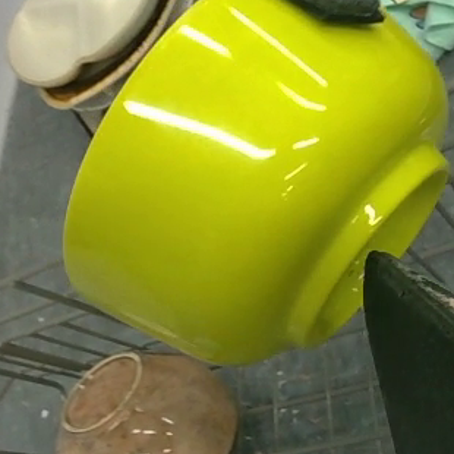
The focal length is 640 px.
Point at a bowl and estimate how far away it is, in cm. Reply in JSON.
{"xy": [264, 167], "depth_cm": 12.0}
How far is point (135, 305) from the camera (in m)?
0.144
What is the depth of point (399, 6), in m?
0.522
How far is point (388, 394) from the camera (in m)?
0.130
